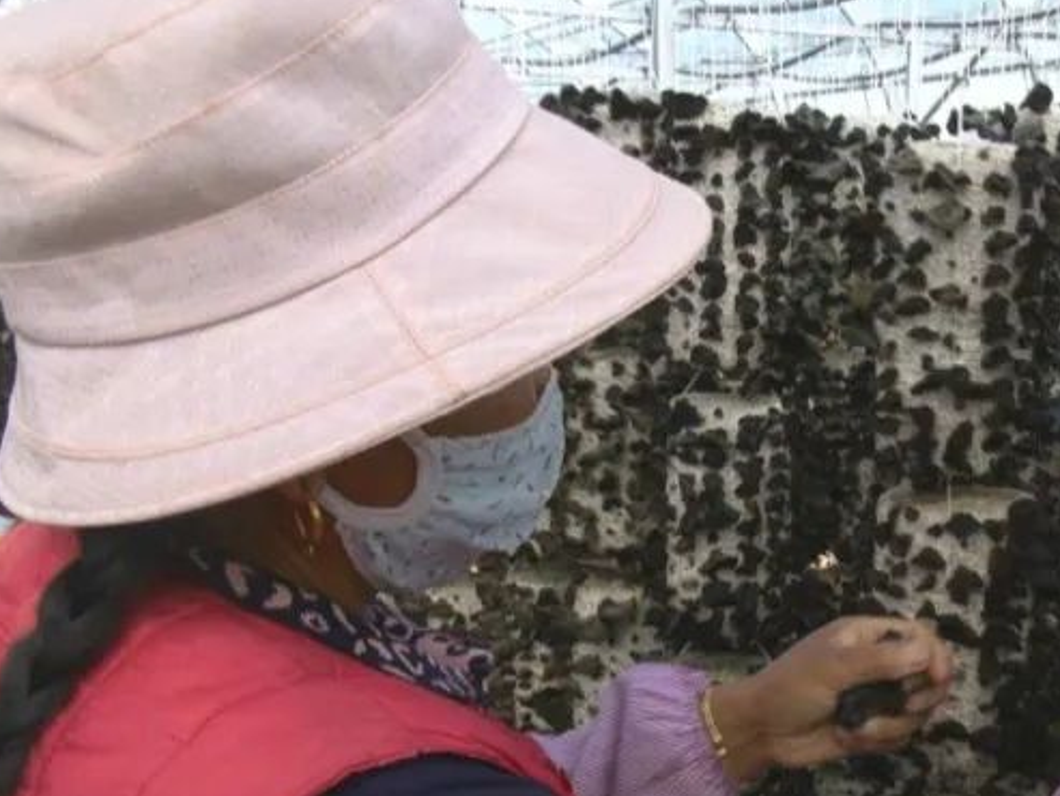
From the viewpoint of this photo, the white face mask at (456, 502) is 969 mm away.
Of pixel (702, 790) and pixel (340, 336), the more remote from the camera is pixel (702, 790).
The distance from the camera to the hat brim at (353, 340) is 846 mm.
Pixel (418, 257) lies at roughly 860 mm from the camera.
